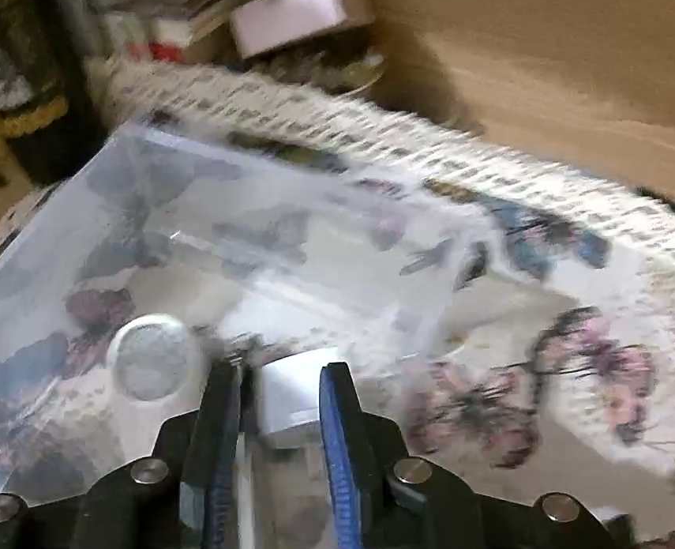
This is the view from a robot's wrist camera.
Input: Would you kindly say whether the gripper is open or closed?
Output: The gripper is open, with a gap between its two fingers.
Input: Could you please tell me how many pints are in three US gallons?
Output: There are 24 US pints in three US gallons.
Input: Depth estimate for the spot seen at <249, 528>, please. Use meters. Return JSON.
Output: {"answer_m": 0.158}
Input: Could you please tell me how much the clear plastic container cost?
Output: Sorry, the photo can't show its price.
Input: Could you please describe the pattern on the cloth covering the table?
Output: The cloth has a floral pattern in pink and blue on a pale background.
